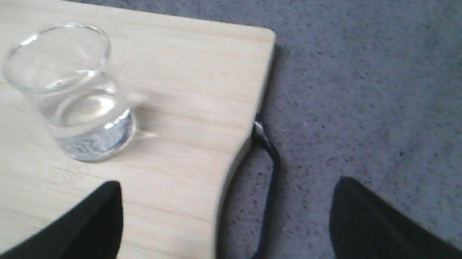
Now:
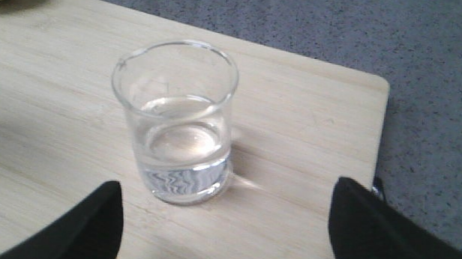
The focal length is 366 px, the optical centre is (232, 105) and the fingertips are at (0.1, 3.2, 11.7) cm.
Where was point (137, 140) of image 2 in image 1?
[44, 114]
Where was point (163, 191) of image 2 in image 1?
[79, 153]
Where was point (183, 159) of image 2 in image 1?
[86, 123]
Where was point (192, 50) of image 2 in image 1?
[69, 31]
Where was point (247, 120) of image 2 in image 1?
[151, 84]
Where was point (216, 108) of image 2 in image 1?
[97, 72]
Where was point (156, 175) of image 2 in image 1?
[68, 141]
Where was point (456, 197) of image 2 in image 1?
[329, 120]
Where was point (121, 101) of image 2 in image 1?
[14, 86]
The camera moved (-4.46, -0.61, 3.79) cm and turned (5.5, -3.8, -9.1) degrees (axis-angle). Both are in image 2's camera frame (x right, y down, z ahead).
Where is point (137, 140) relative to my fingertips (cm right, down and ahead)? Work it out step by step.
In image 1: (44, 114)
Lens distortion: small
Corrected for the turn = (44, 114) rotated by (-5.5, 3.8, 9.1) degrees = (71, 121)
Parallax in x = 71 - 137 = -66 px
Pixels from centre = 71 - 232 = -161 px
Depth = (focal length · move right - pixels from centre · move ahead) / parallax = (366 · (-4.46) - (-161) · 3.79) / (-66) = (-1632.36 - (-610.19)) / (-66) = -1022.17 / (-66) = 15.5 cm
Right of the camera = (x - centre x) · depth / focal length = (137 - 232) · 15.5 / 366 = -4.0 cm
Down from the camera = (y - centre y) · depth / focal length = (140 - 105) · 15.5 / 366 = 1.5 cm
Offset = (right, down, depth) - fingertips = (-4.0, 1.5, 15.5) - (0.1, 3.2, 11.7) = (-4.1, -1.7, 3.8) cm
Would closing now pinch that exact spot? no
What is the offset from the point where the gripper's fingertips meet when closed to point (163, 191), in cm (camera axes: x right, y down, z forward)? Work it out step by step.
In image 1: (79, 153)
Lens distortion: small
Corrected for the turn = (79, 153) rotated by (-5.5, 3.8, 9.1) degrees = (97, 165)
Parallax in x = 97 - 163 = -66 px
Pixels from centre = 97 - 232 = -135 px
Depth = (focal length · move right - pixels from centre · move ahead) / parallax = (366 · (-4.46) - (-135) · 3.79) / (-66) = (-1632.36 - (-511.65)) / (-66) = -1120.71 / (-66) = 17.0 cm
Right of the camera = (x - centre x) · depth / focal length = (163 - 232) · 17.0 / 366 = -3.2 cm
Down from the camera = (y - centre y) · depth / focal length = (191 - 105) · 17.0 / 366 = 4.0 cm
Offset = (right, down, depth) - fingertips = (-3.2, 4.0, 17.0) - (0.1, 3.2, 11.7) = (-3.3, 0.8, 5.3) cm
Would closing now pinch that exact spot? no
